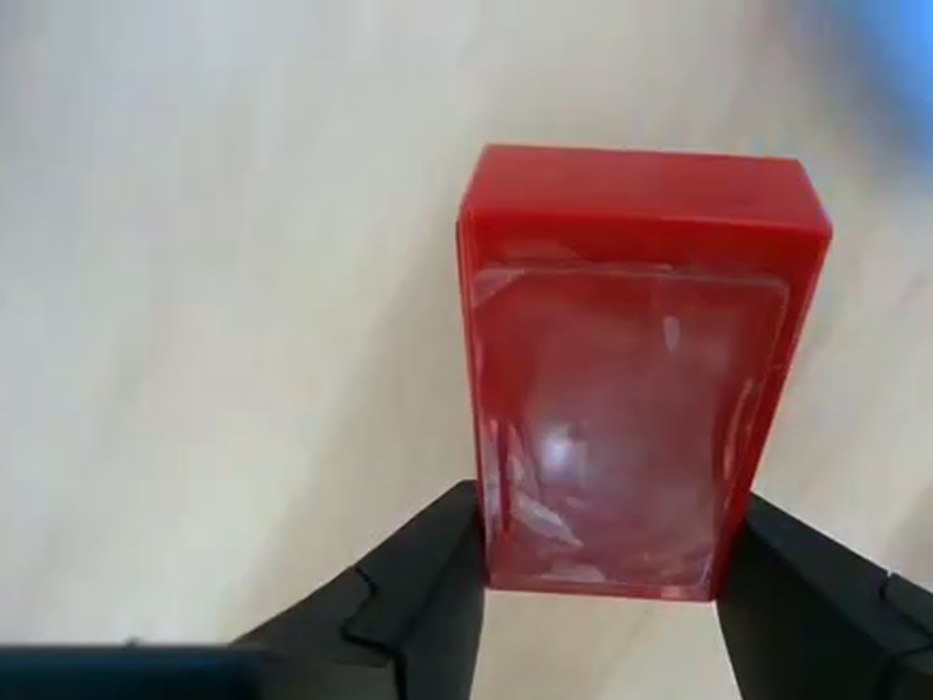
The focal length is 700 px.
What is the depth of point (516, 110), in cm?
16.1
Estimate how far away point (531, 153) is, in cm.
7.6
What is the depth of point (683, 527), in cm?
8.8
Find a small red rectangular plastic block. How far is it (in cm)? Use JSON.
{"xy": [640, 255], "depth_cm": 6.6}
